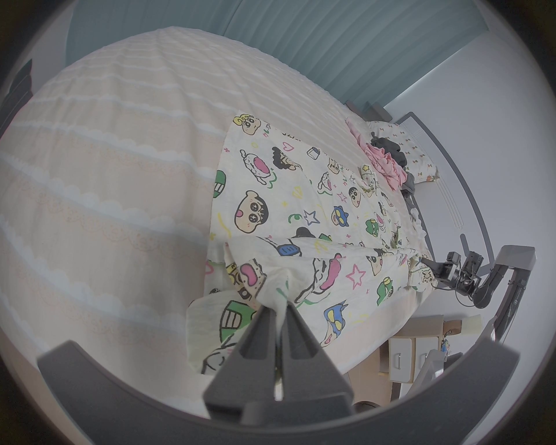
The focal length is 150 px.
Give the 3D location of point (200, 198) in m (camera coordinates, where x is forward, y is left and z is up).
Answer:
(0.141, 0.078, 0.025)

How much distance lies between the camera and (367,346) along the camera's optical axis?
0.19 m

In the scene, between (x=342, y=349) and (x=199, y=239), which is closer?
(x=199, y=239)

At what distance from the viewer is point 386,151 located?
0.62 metres

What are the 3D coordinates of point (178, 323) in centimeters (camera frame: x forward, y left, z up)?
(9.2, 7.9, -8.0)

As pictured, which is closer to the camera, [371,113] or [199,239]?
[199,239]

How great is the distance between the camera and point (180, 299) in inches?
3.95

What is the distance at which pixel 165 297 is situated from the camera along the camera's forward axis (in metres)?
0.09

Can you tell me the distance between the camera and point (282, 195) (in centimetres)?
20.0

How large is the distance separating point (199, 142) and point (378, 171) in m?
0.70

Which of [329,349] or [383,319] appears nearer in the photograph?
[329,349]

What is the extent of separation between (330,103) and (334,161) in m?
0.69

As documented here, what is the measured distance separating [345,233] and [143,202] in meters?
0.28

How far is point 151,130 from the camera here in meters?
0.13

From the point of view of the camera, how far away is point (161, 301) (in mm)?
92

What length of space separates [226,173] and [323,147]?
0.929ft

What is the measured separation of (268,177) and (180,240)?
0.13 meters

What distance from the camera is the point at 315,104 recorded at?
512 millimetres

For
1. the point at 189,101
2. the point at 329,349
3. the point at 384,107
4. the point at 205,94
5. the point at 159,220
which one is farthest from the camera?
the point at 384,107

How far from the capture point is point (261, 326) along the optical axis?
0.06m

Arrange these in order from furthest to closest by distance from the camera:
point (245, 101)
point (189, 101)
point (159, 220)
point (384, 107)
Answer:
1. point (384, 107)
2. point (245, 101)
3. point (189, 101)
4. point (159, 220)

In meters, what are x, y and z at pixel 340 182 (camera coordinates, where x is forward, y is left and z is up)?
(0.302, -0.136, 0.085)
